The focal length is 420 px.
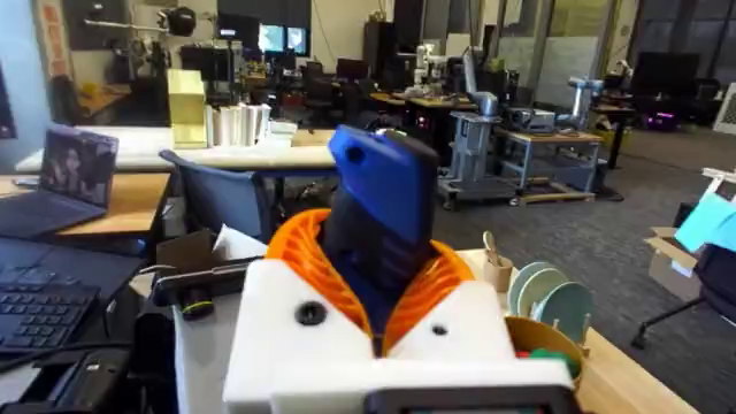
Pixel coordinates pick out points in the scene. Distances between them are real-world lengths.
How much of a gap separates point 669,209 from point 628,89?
2473 millimetres

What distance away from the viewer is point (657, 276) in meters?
2.987

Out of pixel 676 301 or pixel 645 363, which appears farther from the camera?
pixel 676 301

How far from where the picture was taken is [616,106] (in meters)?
5.920

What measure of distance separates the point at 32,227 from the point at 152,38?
17.305 ft

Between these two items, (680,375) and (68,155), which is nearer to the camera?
(68,155)

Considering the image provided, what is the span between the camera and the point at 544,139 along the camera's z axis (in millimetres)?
2091

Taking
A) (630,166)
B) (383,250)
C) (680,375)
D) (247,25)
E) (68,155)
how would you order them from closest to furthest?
(383,250) < (68,155) < (680,375) < (247,25) < (630,166)

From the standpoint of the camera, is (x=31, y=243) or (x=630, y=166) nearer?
(x=31, y=243)

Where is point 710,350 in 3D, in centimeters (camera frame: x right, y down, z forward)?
(181.1, 80.4, 226.2)

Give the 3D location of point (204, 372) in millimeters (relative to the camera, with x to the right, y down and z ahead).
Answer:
(-109, 111, 271)

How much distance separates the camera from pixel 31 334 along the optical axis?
61.0 centimetres

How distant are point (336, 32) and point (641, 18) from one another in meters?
4.579

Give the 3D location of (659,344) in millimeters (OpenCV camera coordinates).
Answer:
(1558, 783, 2290)

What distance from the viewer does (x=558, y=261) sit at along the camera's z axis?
3.205 metres

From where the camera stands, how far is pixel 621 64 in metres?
6.206

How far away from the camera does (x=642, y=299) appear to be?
2745 mm

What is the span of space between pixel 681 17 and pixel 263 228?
7.473 meters

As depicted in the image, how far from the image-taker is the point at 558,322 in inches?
26.58

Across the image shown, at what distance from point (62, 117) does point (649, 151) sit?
7.553 m

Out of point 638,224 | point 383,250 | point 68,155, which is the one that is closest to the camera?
point 383,250

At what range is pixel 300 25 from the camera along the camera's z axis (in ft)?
20.248

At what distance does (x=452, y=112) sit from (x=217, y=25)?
492.0cm
